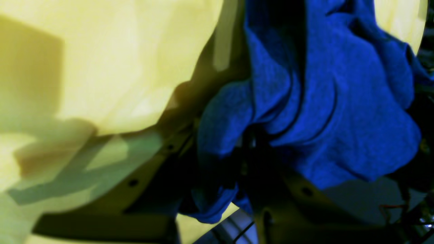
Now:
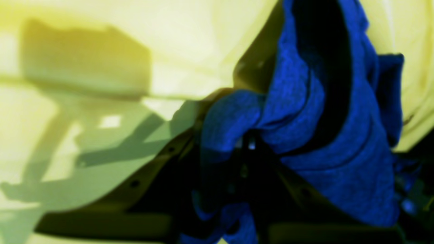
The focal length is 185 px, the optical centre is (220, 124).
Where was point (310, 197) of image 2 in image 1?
on the gripper
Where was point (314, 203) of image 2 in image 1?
on the gripper
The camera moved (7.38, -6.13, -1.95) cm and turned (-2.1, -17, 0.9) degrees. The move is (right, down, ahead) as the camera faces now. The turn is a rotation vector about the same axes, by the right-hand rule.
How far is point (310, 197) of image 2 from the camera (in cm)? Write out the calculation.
Same point in image 1: it moves with the camera, so can't triangulate
Estimated depth ≈ 5.9 cm
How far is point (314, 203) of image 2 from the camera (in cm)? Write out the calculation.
Same point in image 1: it moves with the camera, so can't triangulate
Estimated depth ≈ 5.7 cm
